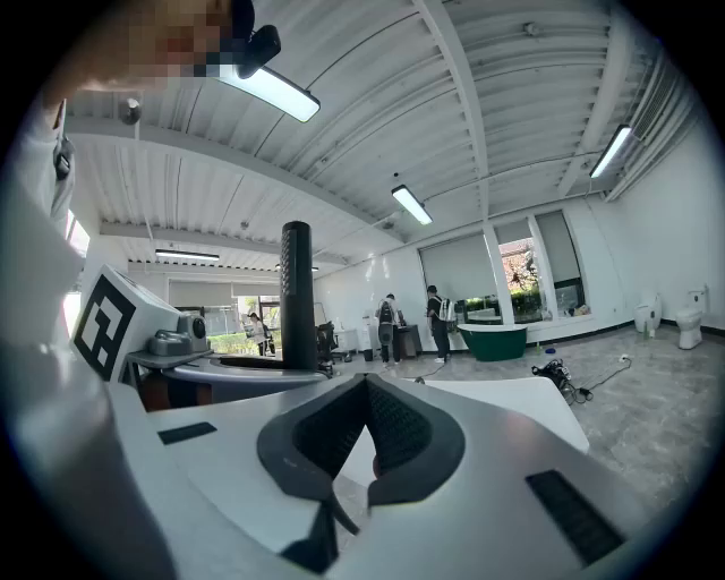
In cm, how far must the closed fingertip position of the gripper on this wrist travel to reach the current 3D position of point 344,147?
204.1

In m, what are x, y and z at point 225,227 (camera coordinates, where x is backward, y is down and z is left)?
(-2.246, -1.079, 2.337)

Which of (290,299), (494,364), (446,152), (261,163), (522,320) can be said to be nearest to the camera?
(290,299)

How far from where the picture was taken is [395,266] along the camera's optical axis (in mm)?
4308

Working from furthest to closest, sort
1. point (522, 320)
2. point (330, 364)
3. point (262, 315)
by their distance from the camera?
point (262, 315) > point (330, 364) > point (522, 320)

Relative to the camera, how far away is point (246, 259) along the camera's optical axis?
374.4 centimetres

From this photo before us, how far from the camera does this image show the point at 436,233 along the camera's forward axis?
11.790 feet

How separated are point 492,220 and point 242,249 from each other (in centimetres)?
504.0

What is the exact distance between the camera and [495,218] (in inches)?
115.88

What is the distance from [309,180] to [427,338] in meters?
3.80

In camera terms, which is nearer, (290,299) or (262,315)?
(290,299)

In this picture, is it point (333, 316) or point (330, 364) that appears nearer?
point (330, 364)

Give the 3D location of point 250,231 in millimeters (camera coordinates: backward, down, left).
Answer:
(-2591, -1076, 2064)

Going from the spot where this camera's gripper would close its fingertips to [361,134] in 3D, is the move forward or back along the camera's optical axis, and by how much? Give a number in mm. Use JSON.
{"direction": "forward", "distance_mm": 1188}

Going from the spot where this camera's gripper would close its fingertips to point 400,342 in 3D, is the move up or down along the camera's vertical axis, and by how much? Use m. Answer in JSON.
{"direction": "down", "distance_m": 1.087}

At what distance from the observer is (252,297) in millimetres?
4624

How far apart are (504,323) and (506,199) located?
246.9cm

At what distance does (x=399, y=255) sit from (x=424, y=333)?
6.660ft

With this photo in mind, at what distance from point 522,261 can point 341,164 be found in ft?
12.23

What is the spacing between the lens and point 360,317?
487.9 centimetres

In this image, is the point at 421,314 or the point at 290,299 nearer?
the point at 290,299

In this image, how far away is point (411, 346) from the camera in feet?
11.79

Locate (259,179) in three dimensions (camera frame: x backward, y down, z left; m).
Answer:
(-1.376, -1.144, 1.088)

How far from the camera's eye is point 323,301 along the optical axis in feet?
18.98

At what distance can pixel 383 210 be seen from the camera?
8.981ft

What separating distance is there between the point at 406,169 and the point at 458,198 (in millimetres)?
1271

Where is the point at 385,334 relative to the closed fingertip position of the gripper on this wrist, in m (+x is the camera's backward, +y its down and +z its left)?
(-3.363, 0.832, -0.390)
